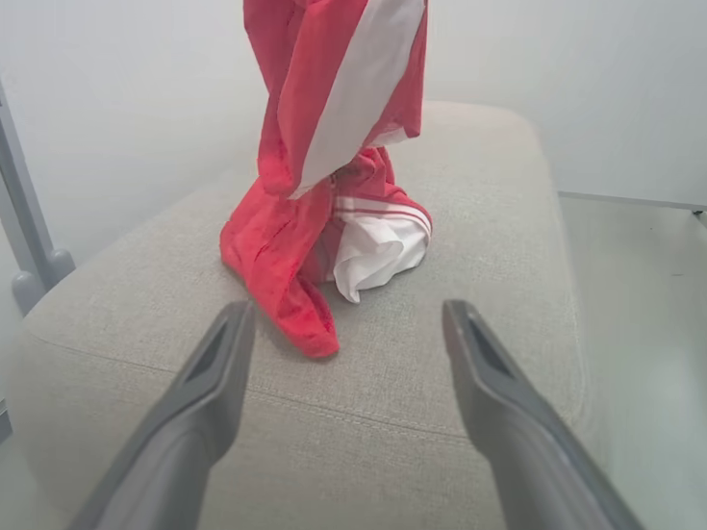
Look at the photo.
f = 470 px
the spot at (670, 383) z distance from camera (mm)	829
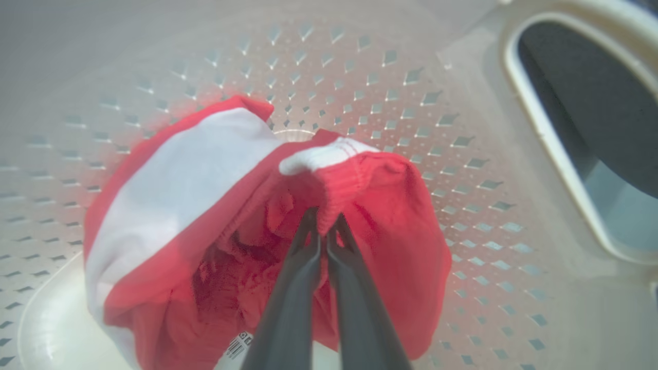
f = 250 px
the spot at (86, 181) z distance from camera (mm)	125
